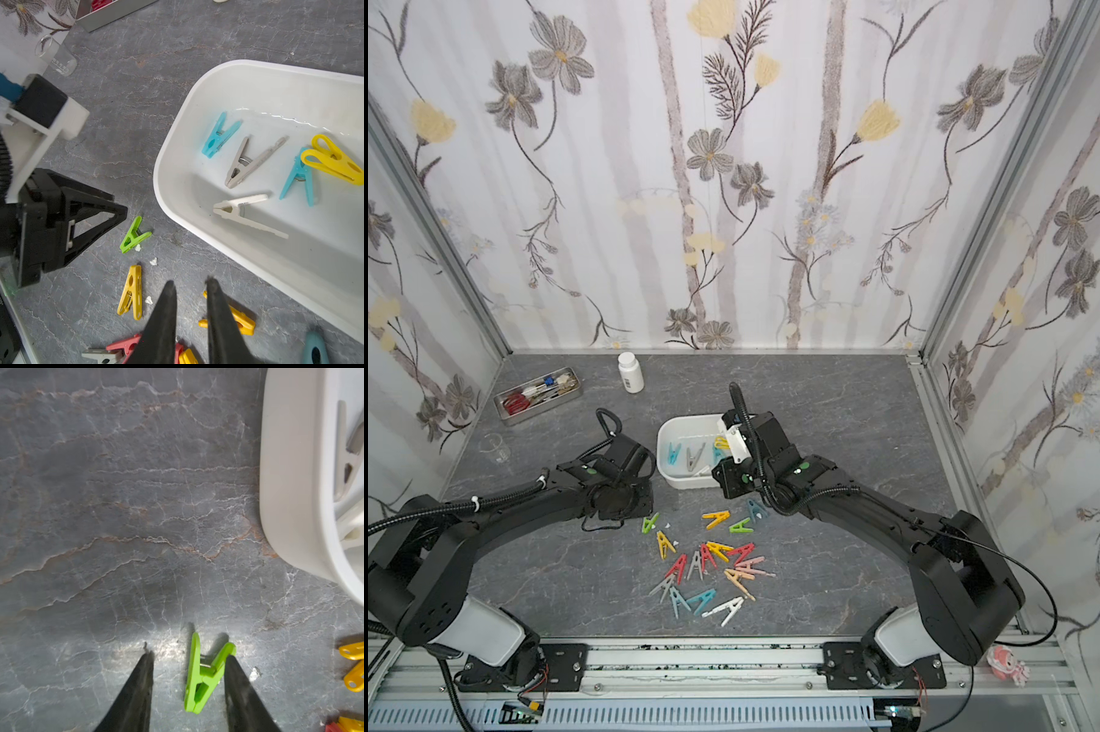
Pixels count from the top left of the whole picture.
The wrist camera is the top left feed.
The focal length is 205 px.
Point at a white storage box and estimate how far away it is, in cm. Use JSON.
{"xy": [269, 94], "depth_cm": 21.8}
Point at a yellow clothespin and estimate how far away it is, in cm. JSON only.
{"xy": [332, 160], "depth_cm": 18.6}
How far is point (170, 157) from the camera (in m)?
0.222
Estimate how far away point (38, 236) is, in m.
0.153
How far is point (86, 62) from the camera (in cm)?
43.2
